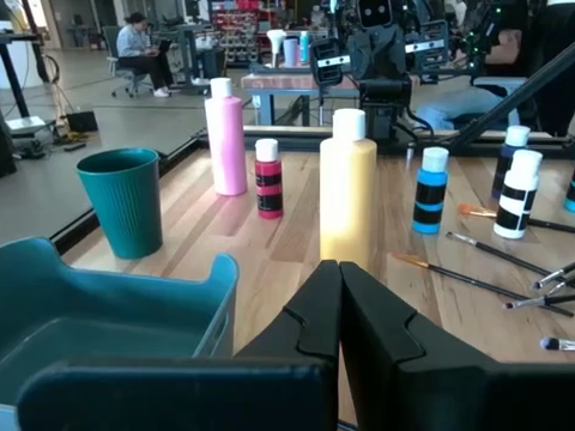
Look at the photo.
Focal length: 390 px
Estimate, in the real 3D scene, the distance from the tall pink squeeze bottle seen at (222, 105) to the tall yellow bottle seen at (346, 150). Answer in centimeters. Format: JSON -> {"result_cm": 25.9}
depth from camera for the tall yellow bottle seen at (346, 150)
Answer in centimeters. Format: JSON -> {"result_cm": 32.8}
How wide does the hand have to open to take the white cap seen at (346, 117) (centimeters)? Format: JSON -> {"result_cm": 2.6}
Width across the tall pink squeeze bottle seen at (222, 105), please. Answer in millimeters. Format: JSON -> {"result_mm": 47}
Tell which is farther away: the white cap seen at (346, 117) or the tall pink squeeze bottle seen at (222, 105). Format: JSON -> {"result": "tall pink squeeze bottle"}
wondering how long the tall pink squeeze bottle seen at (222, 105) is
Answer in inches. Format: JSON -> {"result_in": 6.5}
